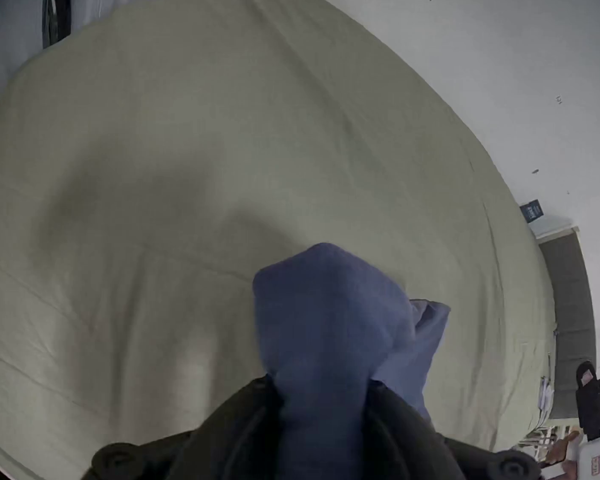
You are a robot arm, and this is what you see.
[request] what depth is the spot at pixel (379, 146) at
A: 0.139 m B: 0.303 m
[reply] B
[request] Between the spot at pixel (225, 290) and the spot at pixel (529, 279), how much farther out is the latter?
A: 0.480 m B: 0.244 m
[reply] A
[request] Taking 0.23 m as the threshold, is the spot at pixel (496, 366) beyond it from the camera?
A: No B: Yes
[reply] B
